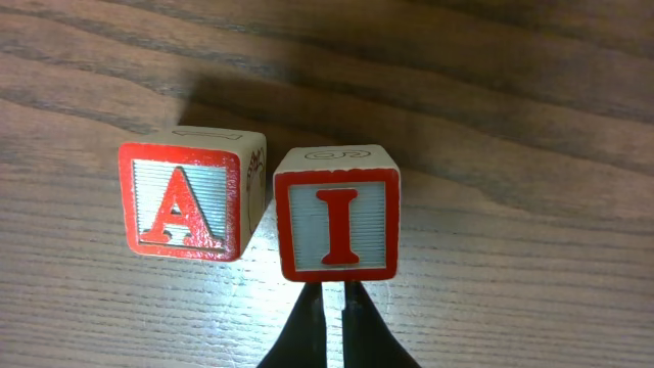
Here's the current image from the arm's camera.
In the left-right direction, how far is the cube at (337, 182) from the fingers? Right 0.003 meters
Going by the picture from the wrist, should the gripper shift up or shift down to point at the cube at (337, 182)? Up
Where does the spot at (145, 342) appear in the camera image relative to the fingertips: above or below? Below
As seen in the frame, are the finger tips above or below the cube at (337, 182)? Below
